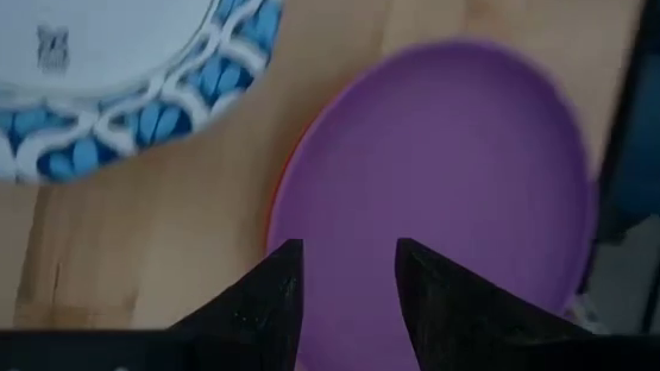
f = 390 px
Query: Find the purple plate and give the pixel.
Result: (447, 200)
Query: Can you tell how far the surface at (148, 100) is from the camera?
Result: 14.1 cm
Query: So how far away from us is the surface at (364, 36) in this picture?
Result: 20.6 cm
